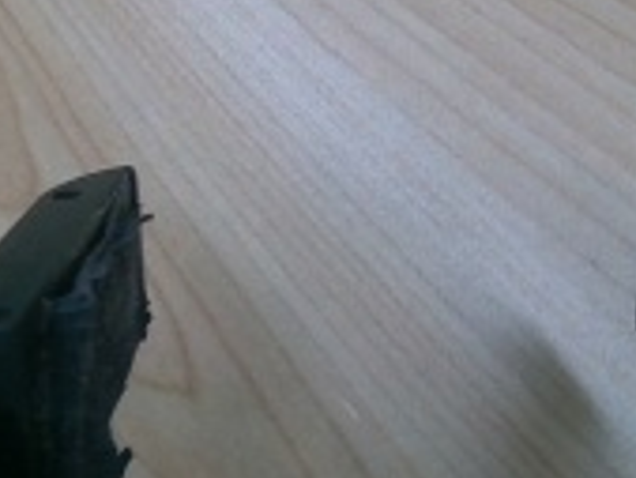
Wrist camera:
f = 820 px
Q: Which one is closer up, the point at column 336, row 464 or the point at column 434, row 62?
A: The point at column 336, row 464
Q: Measure the point at column 434, row 62 to the point at column 174, row 171, straight line.
A: 1.9in
Q: Could you estimate how far the point at column 566, row 152 is from the camera?
A: 5.4in
Q: What distance separates the point at column 205, row 408 from the point at column 566, row 152?
A: 2.8in
Q: What depth would a depth sensor at the camera report for the point at column 269, row 333?
A: 4.9in
Q: If I drew a straight line from the point at column 336, row 464 to the point at column 521, row 329, how long would it be?
A: 1.3in
Q: Checking: how far is the point at column 521, row 329 from my camera right now?
A: 4.9in
Q: what depth is the point at column 174, row 171 at
A: 5.2in
